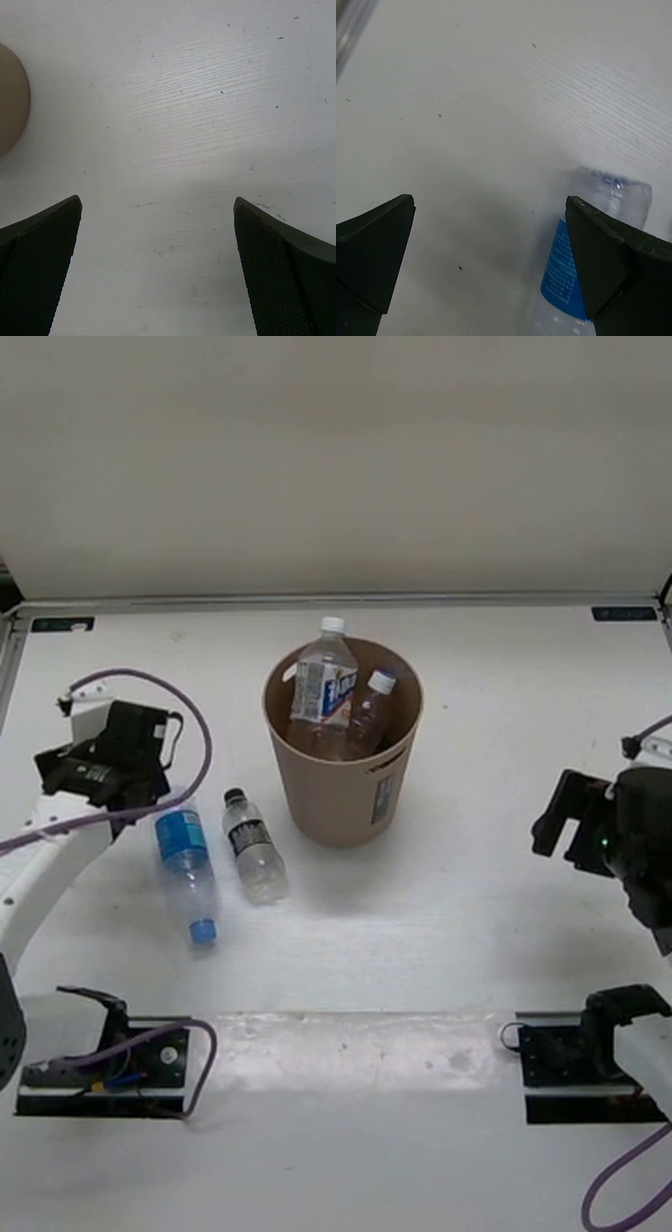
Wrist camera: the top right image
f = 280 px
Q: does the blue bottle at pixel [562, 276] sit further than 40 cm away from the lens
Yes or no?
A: No.
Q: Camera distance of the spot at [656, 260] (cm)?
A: About 6 cm.
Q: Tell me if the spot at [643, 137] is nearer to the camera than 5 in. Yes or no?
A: No.
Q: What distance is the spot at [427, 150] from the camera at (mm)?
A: About 284 mm.
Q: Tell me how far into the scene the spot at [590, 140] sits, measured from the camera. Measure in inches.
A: About 10 in.
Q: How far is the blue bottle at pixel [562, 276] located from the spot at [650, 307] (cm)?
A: About 15 cm.
